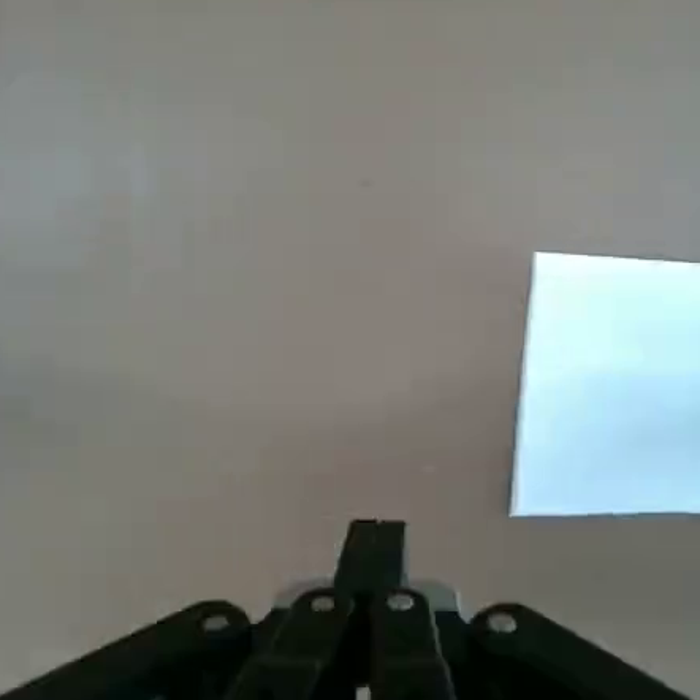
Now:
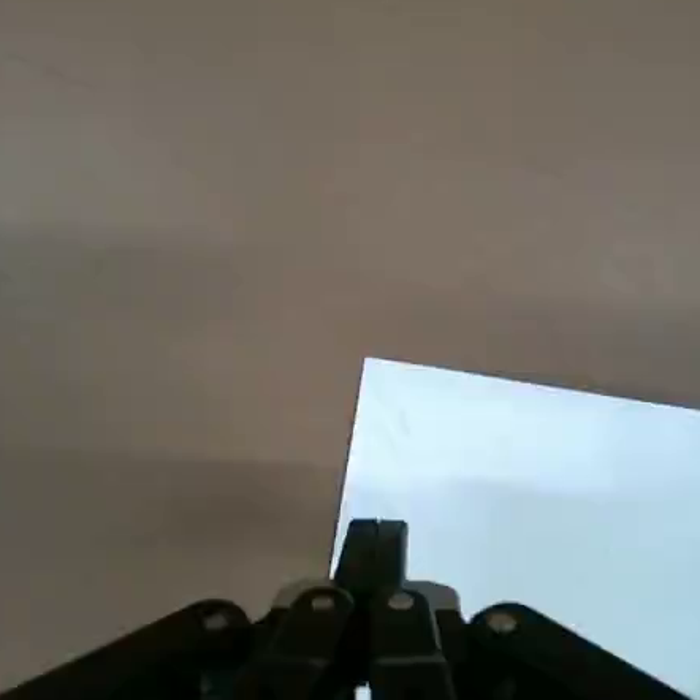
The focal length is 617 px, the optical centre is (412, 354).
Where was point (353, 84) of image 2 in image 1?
[520, 129]
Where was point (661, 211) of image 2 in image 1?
[659, 172]
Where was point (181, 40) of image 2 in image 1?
[445, 118]
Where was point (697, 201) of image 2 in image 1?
[675, 166]
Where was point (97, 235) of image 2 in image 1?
[413, 209]
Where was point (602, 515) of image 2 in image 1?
[642, 317]
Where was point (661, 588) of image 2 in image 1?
[671, 350]
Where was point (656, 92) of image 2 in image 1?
[653, 118]
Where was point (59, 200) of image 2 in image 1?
[396, 195]
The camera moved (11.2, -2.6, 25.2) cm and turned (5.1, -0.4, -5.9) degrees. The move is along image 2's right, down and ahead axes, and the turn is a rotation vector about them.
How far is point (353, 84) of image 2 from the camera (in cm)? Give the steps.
Same point in image 1: (520, 129)
Lens distortion: small
Without the rotation = (520, 129) rotated by (-5.1, 0.4, 5.9) degrees = (541, 201)
Parallax in x = 541 - 353 = 188 px
Pixels from centre = 541 - 412 = 129 px
Depth = (focal length · move right - pixels from centre · move ahead) / parallax = (617 · 11.2 - 129 · 25.2) / 188 = (6910.4 - 3250.8) / 188 = 3659.6 / 188 = 19.5 cm
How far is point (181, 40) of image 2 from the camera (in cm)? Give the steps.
Same point in image 1: (445, 118)
Lens distortion: small
Without the rotation = (445, 118) rotated by (-5.1, 0.4, 5.9) degrees = (469, 184)
Parallax in x = 469 - 181 = 288 px
Pixels from centre = 469 - 412 = 57 px
Depth = (focal length · move right - pixels from centre · move ahead) / parallax = (617 · 11.2 - 57 · 25.2) / 288 = (6910.4 - 1436.4) / 288 = 5474 / 288 = 19.0 cm
